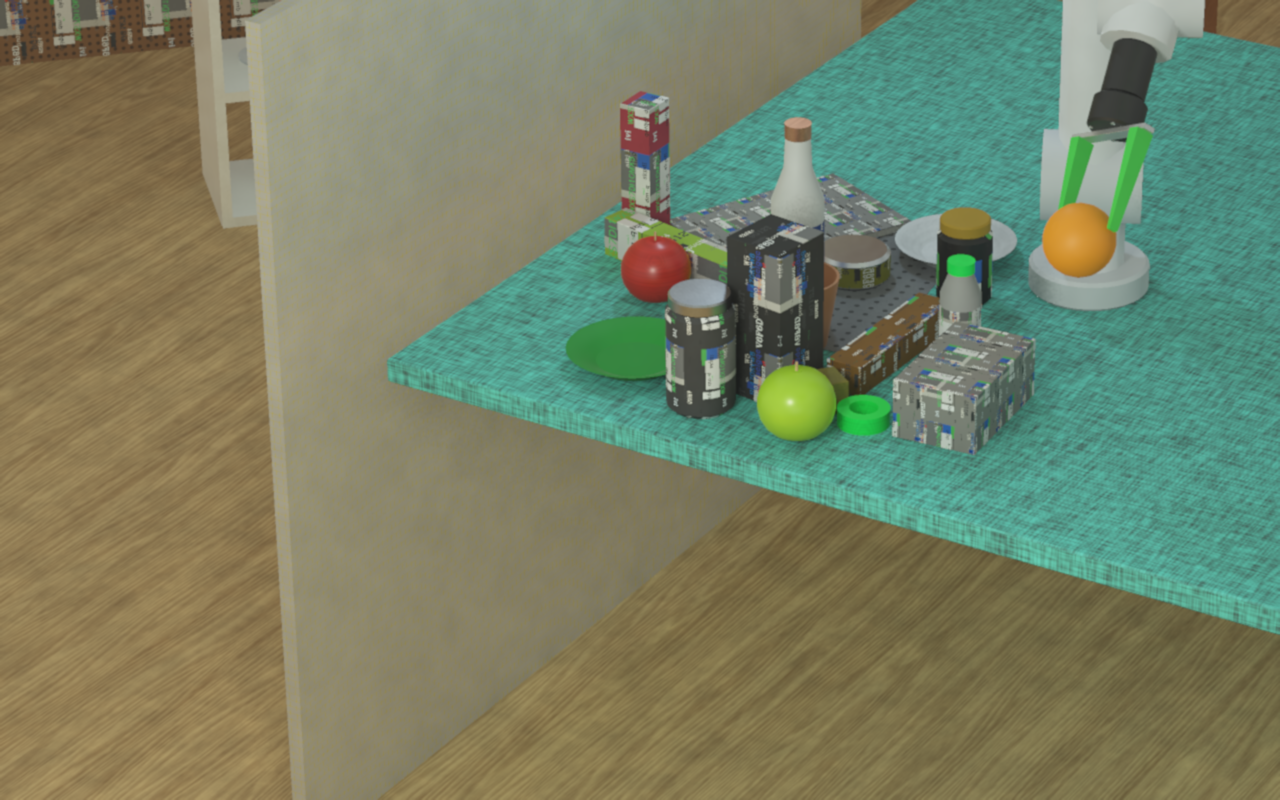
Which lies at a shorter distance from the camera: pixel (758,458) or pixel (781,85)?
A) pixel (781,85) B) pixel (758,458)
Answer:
B
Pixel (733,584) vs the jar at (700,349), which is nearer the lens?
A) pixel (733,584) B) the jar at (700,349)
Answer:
B
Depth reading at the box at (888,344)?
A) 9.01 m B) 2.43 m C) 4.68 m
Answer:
C
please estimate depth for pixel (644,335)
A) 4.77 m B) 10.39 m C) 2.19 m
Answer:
A
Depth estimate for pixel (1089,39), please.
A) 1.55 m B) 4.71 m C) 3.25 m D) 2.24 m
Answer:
B
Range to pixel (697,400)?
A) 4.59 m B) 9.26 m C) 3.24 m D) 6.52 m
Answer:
A
